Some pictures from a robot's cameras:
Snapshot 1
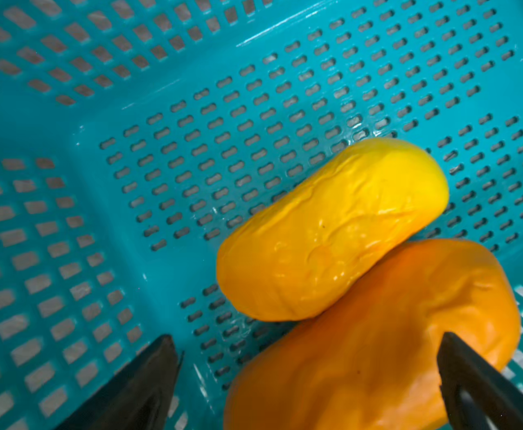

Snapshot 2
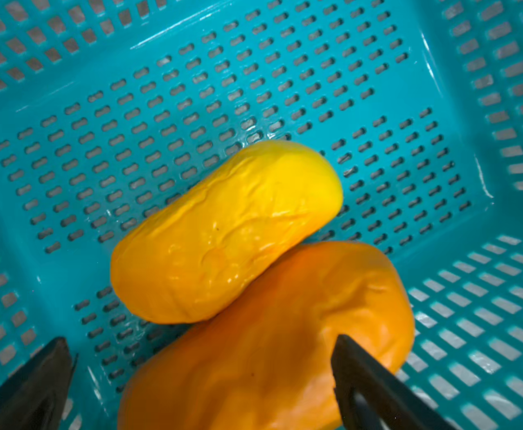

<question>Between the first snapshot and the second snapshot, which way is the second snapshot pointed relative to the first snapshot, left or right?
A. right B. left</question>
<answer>A</answer>
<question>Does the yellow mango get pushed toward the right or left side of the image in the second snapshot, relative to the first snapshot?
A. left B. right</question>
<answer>A</answer>
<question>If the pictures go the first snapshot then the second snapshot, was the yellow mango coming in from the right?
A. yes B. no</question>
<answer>A</answer>
